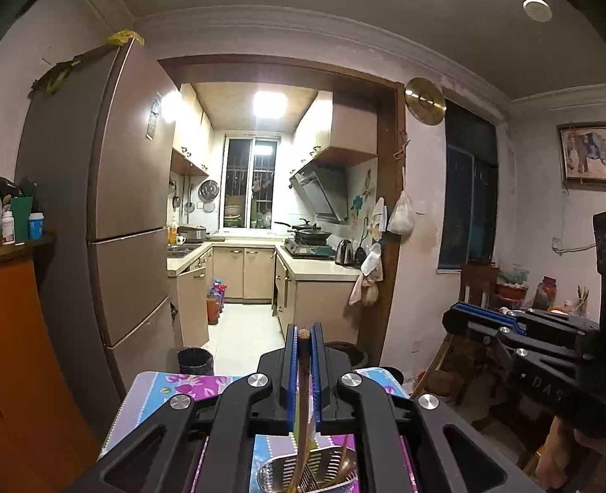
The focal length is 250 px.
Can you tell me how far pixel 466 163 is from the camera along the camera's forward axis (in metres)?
1.623

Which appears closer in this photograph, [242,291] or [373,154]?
[373,154]

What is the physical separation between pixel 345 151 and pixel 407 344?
4.774 feet

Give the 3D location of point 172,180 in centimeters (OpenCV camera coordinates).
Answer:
(-153.9, -80.3, 264.6)

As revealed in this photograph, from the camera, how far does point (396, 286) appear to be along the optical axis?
1.502 m

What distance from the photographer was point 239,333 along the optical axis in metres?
2.346

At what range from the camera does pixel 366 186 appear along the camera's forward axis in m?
1.901

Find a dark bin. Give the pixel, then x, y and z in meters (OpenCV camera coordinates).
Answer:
[196, 359], at (-0.729, 0.758, 1.485)

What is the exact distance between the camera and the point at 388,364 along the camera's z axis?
1.596 m

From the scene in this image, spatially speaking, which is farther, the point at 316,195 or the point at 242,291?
the point at 242,291

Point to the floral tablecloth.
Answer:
(173, 388)

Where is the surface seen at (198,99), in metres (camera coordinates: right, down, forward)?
(-1.055, -1.516, 2.106)

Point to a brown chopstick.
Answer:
[303,379]

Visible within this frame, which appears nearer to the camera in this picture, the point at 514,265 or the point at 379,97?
the point at 379,97

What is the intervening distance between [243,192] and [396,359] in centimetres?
290.4

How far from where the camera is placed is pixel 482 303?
5.405 feet

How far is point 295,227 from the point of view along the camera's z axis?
2545 mm

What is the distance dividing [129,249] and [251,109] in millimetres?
2323

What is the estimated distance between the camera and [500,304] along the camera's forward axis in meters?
1.511

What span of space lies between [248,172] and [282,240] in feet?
3.678
